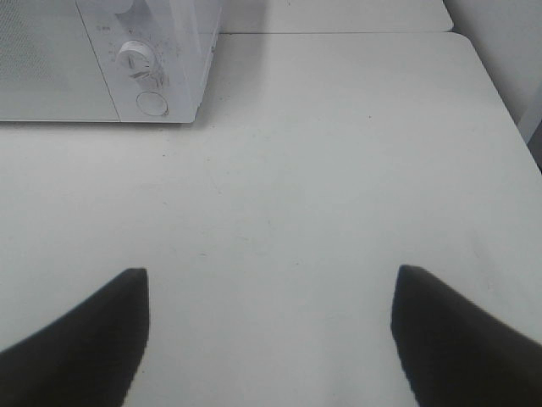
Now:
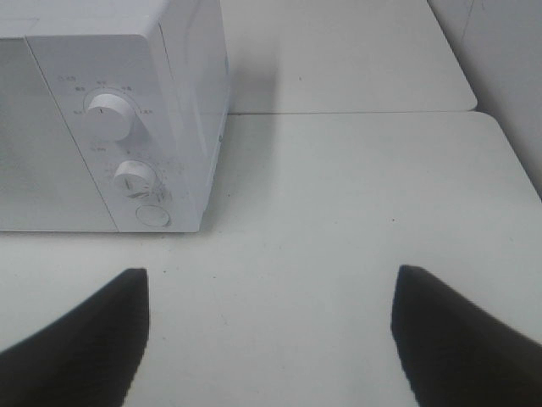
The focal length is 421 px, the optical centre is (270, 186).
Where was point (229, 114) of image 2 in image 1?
[221, 32]
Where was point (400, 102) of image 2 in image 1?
[383, 23]
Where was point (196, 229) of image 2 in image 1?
[192, 119]
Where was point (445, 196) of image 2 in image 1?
[419, 98]
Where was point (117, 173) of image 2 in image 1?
[120, 51]
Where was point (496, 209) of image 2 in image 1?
[463, 107]
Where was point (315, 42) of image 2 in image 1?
out of view
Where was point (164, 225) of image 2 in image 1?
[162, 114]
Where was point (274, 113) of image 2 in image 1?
[264, 32]
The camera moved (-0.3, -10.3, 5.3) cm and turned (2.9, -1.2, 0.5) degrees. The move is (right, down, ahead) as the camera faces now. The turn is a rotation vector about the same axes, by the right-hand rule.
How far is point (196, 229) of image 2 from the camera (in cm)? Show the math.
Same point in image 1: (192, 119)
Lens distortion: small
With the camera's turn undone = (192, 119) rotated by (-2.9, 1.2, -0.5) degrees = (201, 142)
Disparity in y = 142 - 229 = -87 px
Pixels from centre = 142 - 186 = -44 px
Depth = (focal length · move down - pixels from centre · move ahead) / disparity = (421 · (-10.3) - (-44) · 5.3) / (-87) = (-4336.3 - (-233.2)) / (-87) = -4103.1 / (-87) = 47.2 cm
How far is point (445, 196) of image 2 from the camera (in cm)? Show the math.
Same point in image 1: (419, 98)
Lens distortion: small
With the camera's turn undone = (419, 98) rotated by (-2.9, 1.2, -0.5) degrees = (427, 118)
Disparity in y = 118 - 196 = -78 px
Pixels from centre = 118 - 186 = -68 px
Depth = (focal length · move down - pixels from centre · move ahead) / disparity = (421 · (-10.3) - (-68) · 5.3) / (-78) = (-4336.3 - (-360.4)) / (-78) = -3975.9 / (-78) = 51.0 cm
